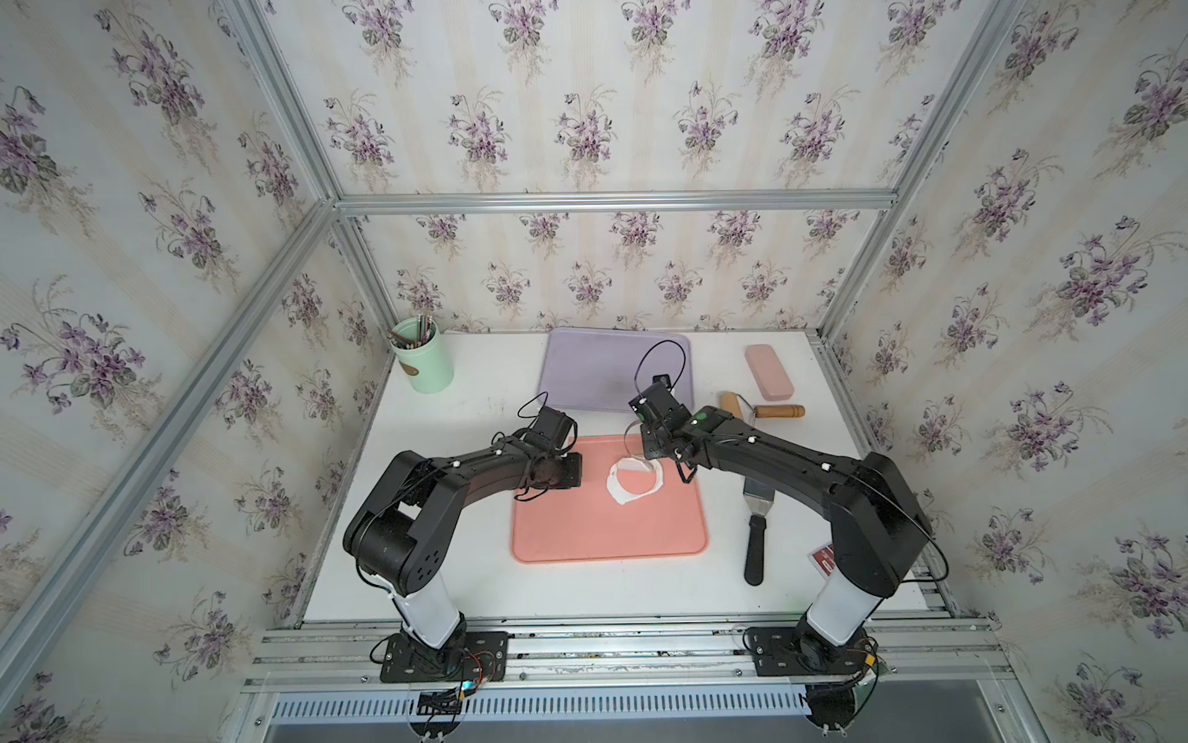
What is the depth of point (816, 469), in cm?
51.1
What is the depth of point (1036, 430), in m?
0.711
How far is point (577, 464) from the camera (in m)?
0.859
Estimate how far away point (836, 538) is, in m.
0.484
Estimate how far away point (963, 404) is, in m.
0.848
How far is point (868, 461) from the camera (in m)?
0.495
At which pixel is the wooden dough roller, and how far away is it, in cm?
(761, 410), 103.9 cm
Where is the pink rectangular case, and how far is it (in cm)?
(773, 380), 110.8 cm
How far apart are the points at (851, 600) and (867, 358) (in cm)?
73.6
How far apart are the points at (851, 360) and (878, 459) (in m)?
0.797
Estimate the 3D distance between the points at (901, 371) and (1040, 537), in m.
0.398
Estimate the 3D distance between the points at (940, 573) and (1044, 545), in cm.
22.6
